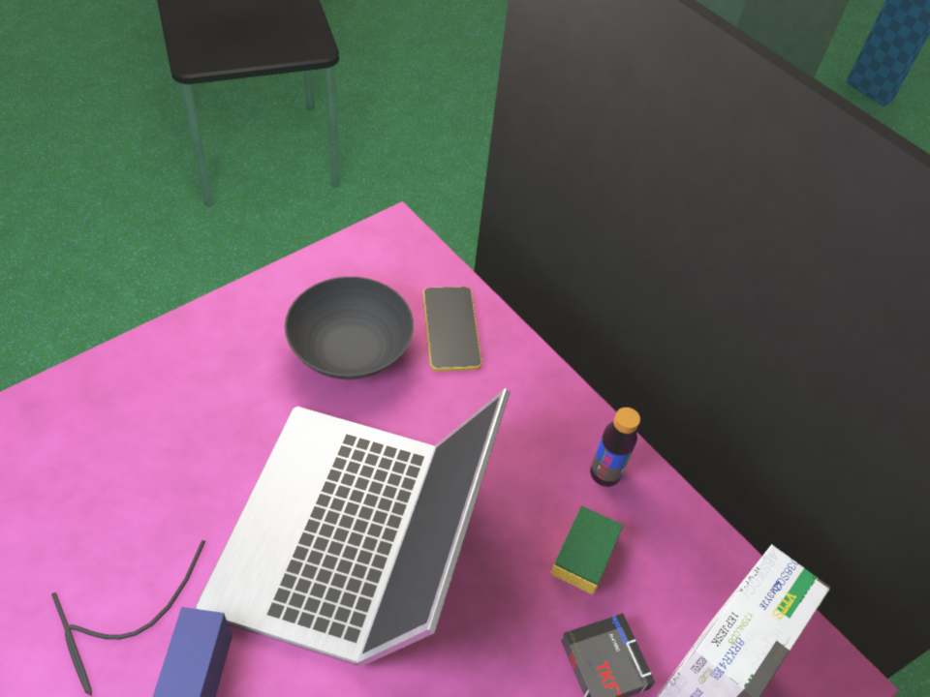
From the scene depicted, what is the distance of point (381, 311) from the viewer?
1.334m

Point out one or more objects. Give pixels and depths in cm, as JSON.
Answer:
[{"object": "phone", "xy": [451, 329], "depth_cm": 134.2}]

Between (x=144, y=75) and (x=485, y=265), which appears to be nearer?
(x=485, y=265)

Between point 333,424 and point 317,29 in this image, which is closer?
point 333,424

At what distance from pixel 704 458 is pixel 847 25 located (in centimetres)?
273.4

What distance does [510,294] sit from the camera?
1.770 metres

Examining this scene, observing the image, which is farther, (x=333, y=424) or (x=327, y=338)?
(x=327, y=338)

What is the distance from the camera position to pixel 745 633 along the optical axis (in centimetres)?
87.3

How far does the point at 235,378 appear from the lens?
126.8 cm

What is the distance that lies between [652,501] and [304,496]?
0.457 meters

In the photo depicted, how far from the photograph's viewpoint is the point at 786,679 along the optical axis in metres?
1.069

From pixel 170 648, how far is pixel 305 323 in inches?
19.75

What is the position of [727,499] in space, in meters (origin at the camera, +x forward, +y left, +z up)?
(1.509, -0.438, -0.252)

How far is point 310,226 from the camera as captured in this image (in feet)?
8.699

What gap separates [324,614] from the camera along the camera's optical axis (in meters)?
1.060

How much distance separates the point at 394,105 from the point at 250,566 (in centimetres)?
221.7

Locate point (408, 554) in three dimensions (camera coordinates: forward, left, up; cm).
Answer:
(106.7, 6.7, -24.4)

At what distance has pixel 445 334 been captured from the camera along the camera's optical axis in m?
1.336
